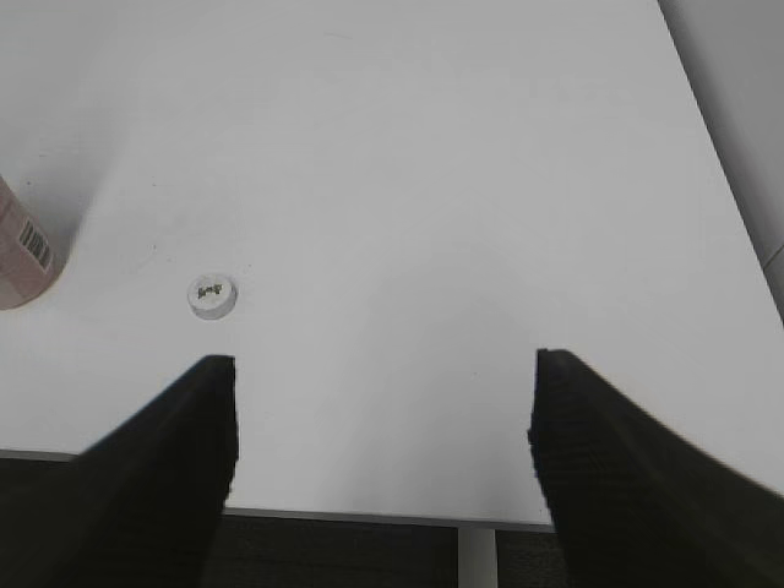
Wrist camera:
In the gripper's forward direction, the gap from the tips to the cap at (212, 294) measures 25.6 cm.
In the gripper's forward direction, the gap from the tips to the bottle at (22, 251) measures 25.2 cm.
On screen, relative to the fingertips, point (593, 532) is lower.
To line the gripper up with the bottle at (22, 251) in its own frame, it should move 22.1 cm left and 7.0 cm down.
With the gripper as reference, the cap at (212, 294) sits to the left.
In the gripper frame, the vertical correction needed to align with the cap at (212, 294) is 10.3 cm down.
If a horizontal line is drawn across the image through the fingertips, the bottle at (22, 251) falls above it.
